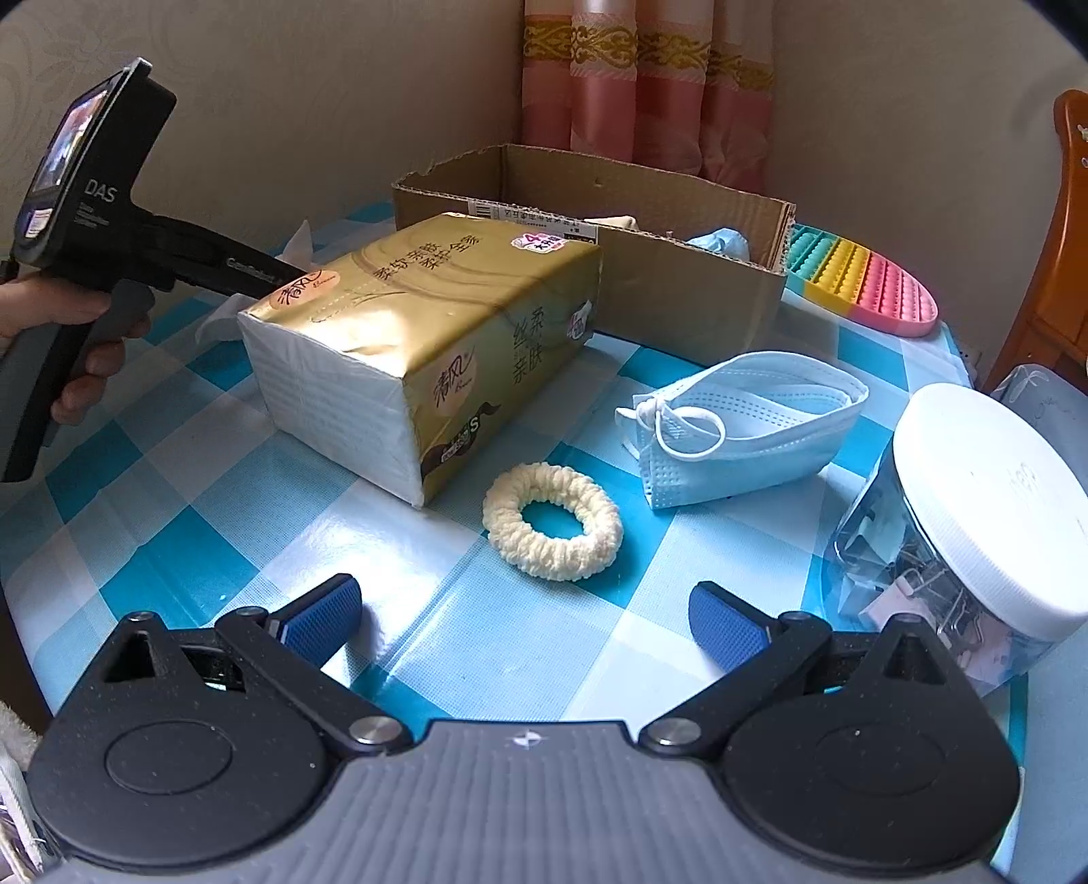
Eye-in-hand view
estimated width of the cream scrunchie (mm): 48
the cardboard box seen at (670, 296) depth value (mm): 231
the white lid seen at (957, 443) / the blue face mask seen at (753, 421) distance (mm): 74
3D distance between the cardboard box seen at (670, 296) and the cream scrunchie seen at (545, 557) (mm): 151
